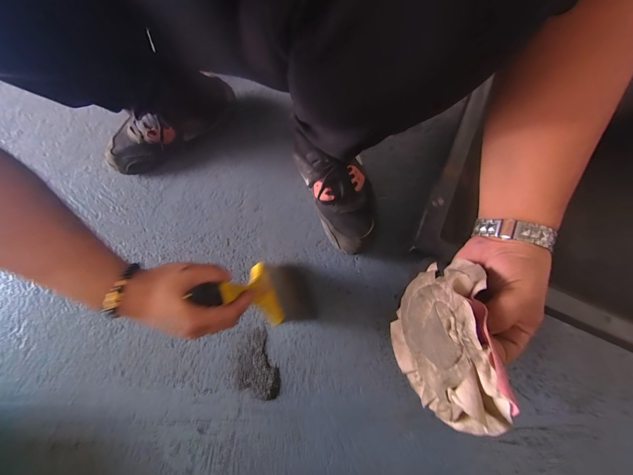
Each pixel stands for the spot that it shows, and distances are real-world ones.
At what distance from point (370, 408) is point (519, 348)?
0.874 feet

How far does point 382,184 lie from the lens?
571 mm

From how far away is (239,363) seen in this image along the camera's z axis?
44.4 cm

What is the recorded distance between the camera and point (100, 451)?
40.3cm

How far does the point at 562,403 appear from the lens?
16.65 inches

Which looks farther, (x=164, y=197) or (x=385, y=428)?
(x=164, y=197)

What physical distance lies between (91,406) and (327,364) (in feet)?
1.199

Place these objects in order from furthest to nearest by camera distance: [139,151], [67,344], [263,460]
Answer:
[139,151]
[67,344]
[263,460]

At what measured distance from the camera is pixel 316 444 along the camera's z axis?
1.340 feet

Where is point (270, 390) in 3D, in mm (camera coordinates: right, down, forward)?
(-70, 237, 427)

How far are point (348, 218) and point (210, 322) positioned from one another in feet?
0.896

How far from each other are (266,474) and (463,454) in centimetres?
29.1

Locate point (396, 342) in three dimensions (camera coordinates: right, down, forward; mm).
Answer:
(100, 131, 344)

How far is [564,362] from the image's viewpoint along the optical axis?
43.7cm

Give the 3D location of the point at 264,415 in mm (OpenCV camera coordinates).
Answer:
(-79, 270, 419)

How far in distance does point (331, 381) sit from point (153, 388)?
278 millimetres

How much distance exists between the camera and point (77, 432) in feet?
1.348

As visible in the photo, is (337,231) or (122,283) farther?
(337,231)

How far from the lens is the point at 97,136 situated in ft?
1.938

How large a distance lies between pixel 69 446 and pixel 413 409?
1.685 feet

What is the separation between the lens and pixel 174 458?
1.318 ft

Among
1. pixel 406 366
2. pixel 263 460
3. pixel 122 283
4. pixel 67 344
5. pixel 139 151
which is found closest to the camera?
pixel 122 283

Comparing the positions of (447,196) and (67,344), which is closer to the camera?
(447,196)
